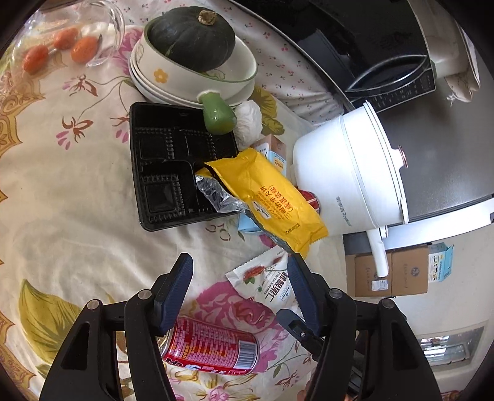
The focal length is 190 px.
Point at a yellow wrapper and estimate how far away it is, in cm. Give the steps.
Pixel: (277, 204)
Opposite edges: (234, 158), (311, 243)
Size in pixels = sqrt((311 - 234)^2 + (243 - 158)^2) = 115 px
True size ≈ 11.0 cm
Distance = focal length * true size / size in pixels = 190 * 11.0 / 115 = 18.2 cm
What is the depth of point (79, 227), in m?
0.12
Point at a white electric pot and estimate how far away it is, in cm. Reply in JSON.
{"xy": [347, 162], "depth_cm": 23.8}
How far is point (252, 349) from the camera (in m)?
0.14
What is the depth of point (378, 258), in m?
0.38
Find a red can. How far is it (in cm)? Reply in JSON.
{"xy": [194, 344], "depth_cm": 11.9}
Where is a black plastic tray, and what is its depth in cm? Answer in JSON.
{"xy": [172, 144], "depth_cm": 18.4}
